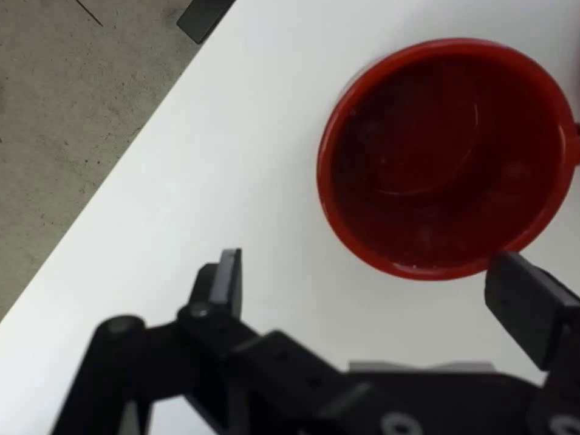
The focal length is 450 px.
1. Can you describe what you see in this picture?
A red mug sits on a white surface near my black gripper, with a grey floor visible beyond the surface's edge.
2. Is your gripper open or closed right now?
My gripper is open, with its two fingers spread apart.
3. Give me the range from the camera to the spot at pixel (420, 107). Use a full sentence.
The z-distance from the camera to the spot at pixel (420, 107) is 22.8 centimeters.
4. farther from camera: the spot at pixel (551, 32) or the spot at pixel (152, 239)? Use a full sentence.
Of the spot at pixel (551, 32) and the spot at pixel (152, 239), the more distant from the viewpoint is the spot at pixel (152, 239).
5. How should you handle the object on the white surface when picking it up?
I should grip it gently but firmly by the rim or handle and keep it upright so it doesn't slip or get knocked over.
6. What is the distance between the camera and the mug at (447, 156)? Use a full sentence.
Relative to the camera, the mug at (447, 156) sits at a depth of 23.4 centimeters.
